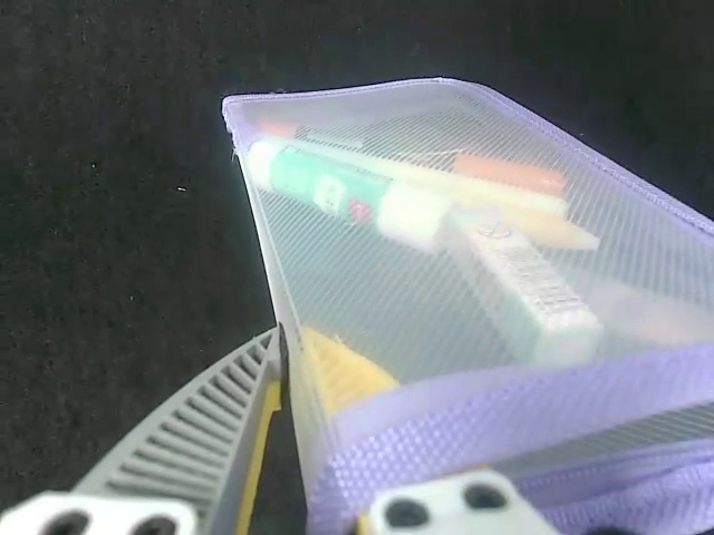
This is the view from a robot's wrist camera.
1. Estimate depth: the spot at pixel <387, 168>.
The camera is 24.1 cm from the spot at pixel <387, 168>.
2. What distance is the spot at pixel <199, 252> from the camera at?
It's 26.1 cm away.
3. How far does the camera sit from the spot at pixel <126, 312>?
26.0 cm, roughly.
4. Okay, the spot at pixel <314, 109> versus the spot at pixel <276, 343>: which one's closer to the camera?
The spot at pixel <276, 343>, it seems.
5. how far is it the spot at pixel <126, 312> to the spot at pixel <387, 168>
Roughly 15.1 cm in a straight line.
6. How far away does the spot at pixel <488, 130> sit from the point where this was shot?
Around 26.4 cm.
